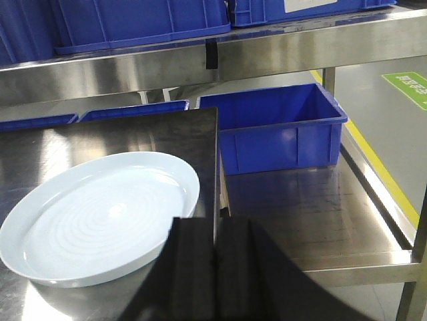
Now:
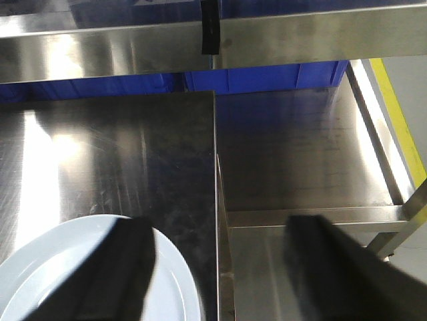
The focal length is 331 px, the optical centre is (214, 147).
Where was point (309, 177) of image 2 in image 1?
[318, 233]
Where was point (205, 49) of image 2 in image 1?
[208, 64]
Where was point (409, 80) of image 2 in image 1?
[412, 175]
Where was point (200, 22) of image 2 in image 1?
[203, 45]
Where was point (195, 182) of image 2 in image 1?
[200, 145]
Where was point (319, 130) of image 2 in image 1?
[323, 196]
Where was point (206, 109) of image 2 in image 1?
[210, 114]
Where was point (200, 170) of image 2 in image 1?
[204, 139]
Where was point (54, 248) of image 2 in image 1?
[91, 177]
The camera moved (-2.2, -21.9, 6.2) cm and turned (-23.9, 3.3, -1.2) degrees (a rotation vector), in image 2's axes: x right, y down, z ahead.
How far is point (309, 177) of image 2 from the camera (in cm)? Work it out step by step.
Match in image 1: (318, 233)
Lens distortion: small
With the camera's turn undone = (318, 233) rotated by (23.9, -3.3, 1.2) degrees = (295, 94)
Shift in y = 94 - 177 = -83 px
Pixels from centre = 94 - 147 = -53 px
Depth = (focal length * move down - pixels from centre * move ahead) / shift = (331 * (-21.9) - (-53) * 6.2) / (-83) = (-7248.9 - (-328.6)) / (-83) = -6920.3 / (-83) = 83.4 cm
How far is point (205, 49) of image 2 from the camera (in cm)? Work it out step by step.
Match in image 1: (208, 64)
Lens distortion: small
With the camera's turn undone = (208, 64) rotated by (23.9, -3.3, 1.2) degrees = (189, -112)
Shift in y = -112 - 49 = -161 px
Pixels from centre = -112 - 147 = -259 px
Depth = (focal length * move down - pixels from centre * move ahead) / shift = (331 * (-21.9) - (-259) * 6.2) / (-161) = (-7248.9 - (-1605.8)) / (-161) = -5643.1 / (-161) = 35.1 cm
